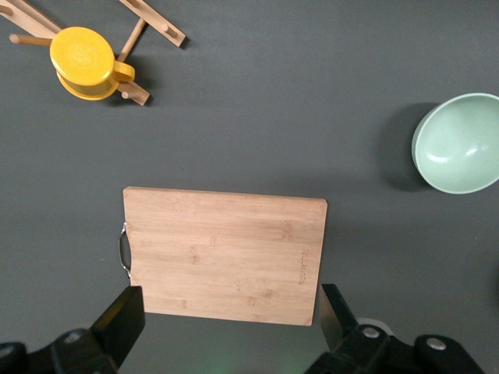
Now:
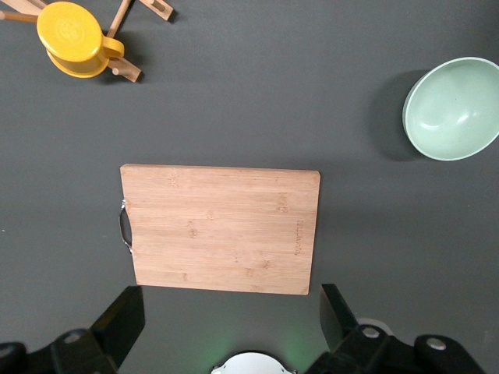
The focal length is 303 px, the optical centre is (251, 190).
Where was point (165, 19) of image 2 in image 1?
[177, 45]
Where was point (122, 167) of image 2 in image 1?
[125, 190]
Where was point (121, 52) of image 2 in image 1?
[131, 76]
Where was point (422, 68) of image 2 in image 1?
[432, 101]
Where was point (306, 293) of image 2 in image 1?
[310, 323]
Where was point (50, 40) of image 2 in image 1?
[62, 63]
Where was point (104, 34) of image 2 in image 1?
[116, 58]
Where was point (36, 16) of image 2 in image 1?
[49, 40]
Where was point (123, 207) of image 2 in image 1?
[124, 231]
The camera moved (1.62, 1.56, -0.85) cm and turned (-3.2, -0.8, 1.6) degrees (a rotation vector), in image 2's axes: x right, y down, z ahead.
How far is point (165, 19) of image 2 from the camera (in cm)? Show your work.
In image 1: (177, 45)
Lens distortion: small
Corrected for the turn = (177, 45) rotated by (3.2, 0.8, -1.6) degrees = (175, 26)
Shift in x = 175 − 165 = 10 px
Pixels from centre = 175 − 251 = -76 px
Depth = (focal length × move right − pixels from centre × move ahead) ÷ shift = (303 × 1.62 − (-76) × (-0.85)) ÷ 10 = (490.86 − 64.6) ÷ 10 = 426.26 ÷ 10 = 42.6 cm
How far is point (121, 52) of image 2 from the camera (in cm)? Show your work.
In image 1: (131, 76)
Lens distortion: small
Corrected for the turn = (131, 76) rotated by (3.2, 0.8, -1.6) degrees = (130, 60)
Shift in x = 130 − 121 = 9 px, too small to triangulate
Depth by eye ≈ 40.3 cm
